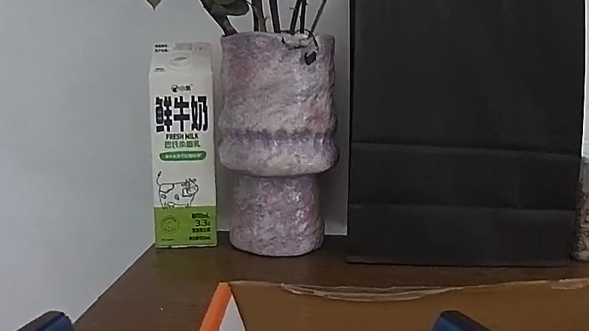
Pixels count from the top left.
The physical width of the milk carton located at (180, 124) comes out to 7.1 centimeters.
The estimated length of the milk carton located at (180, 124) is 23.9 centimeters.
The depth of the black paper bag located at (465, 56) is 56.0 centimeters.
